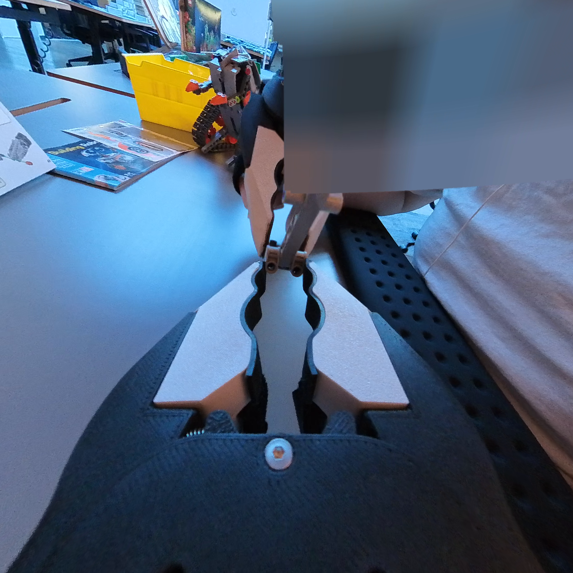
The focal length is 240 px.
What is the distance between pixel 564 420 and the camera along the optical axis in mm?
169

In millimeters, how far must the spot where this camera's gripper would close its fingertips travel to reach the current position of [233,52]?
408

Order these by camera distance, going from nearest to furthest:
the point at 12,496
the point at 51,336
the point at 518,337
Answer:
1. the point at 12,496
2. the point at 51,336
3. the point at 518,337

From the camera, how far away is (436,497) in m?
0.04

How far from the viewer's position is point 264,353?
19.2 cm

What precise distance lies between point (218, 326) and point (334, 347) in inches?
1.66

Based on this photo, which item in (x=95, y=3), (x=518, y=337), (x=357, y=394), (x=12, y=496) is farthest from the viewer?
(x=95, y=3)

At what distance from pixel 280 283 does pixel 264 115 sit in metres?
0.15

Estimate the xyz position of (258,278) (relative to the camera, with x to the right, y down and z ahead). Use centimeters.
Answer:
(-1.4, -0.4, 12.0)

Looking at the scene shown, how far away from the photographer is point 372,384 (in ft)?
0.22

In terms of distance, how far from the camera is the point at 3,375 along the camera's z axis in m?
0.14

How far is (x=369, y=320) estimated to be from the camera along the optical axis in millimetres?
90

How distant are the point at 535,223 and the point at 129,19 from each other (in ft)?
15.56

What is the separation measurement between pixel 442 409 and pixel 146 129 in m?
0.64

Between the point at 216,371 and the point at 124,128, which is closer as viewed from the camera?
the point at 216,371

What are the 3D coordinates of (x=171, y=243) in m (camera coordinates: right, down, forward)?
(-0.124, -0.046, 0.259)

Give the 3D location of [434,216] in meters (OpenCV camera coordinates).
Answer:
(0.180, -0.085, 0.291)

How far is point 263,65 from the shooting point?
3114 mm

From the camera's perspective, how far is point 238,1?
272.7 cm

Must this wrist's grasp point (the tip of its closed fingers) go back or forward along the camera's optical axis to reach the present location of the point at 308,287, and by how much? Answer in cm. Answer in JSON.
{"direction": "back", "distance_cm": 3.2}

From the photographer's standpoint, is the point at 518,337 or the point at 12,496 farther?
the point at 518,337

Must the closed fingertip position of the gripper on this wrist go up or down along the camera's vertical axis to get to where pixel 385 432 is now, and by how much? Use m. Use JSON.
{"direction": "down", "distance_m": 0.049}

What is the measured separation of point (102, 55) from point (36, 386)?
16.439ft

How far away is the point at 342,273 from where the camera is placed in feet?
0.97

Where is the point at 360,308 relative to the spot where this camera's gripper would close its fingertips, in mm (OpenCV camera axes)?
(30, 23, -56)

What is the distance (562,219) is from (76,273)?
0.38 meters

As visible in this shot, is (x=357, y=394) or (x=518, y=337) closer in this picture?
(x=357, y=394)
